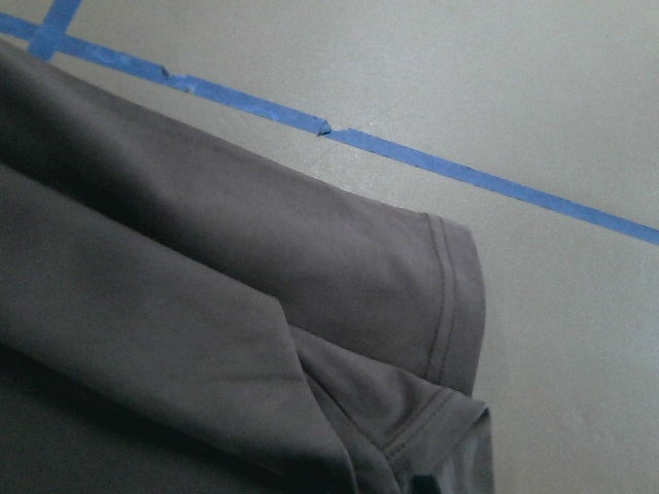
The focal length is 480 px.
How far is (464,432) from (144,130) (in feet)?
0.562

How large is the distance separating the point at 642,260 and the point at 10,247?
0.303 meters

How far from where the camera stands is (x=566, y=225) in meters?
0.260

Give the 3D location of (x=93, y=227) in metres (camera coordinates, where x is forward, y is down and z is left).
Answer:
(0.166, -0.006, 0.083)

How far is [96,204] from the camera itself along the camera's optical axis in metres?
0.176

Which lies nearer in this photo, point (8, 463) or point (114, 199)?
point (8, 463)

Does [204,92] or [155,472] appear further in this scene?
[204,92]

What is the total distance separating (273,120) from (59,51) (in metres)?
0.093

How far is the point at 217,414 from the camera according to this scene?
156 mm

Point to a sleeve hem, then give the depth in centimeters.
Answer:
(447,311), 20.4 centimeters

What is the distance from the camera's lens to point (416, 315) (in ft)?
0.656

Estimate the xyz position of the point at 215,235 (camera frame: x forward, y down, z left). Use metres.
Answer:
(0.181, -0.004, 0.044)

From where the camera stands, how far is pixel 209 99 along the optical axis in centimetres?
21.6

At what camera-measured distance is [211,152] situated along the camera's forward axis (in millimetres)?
201

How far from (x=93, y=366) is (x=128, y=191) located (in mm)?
63

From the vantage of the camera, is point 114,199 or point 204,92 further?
point 204,92

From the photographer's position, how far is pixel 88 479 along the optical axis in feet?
0.478

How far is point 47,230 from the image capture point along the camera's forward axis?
6.36 inches
